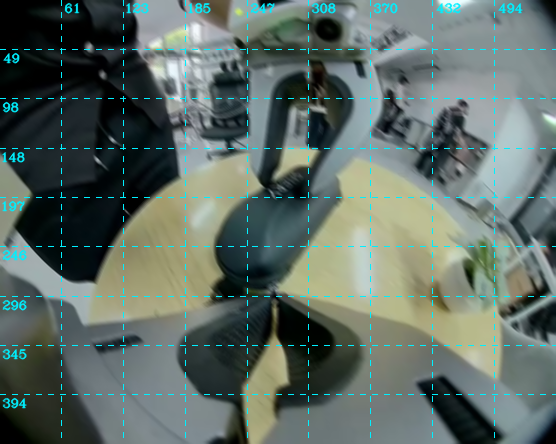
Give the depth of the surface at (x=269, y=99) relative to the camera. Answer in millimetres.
105 mm
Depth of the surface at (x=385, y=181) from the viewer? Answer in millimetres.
296 mm
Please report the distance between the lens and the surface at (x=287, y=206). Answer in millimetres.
119 mm
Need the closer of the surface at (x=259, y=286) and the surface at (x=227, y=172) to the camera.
The surface at (x=259, y=286)
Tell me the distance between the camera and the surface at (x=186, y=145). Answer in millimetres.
2303 mm
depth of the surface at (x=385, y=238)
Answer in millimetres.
175 mm
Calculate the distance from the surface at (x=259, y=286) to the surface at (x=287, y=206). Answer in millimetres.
65 mm
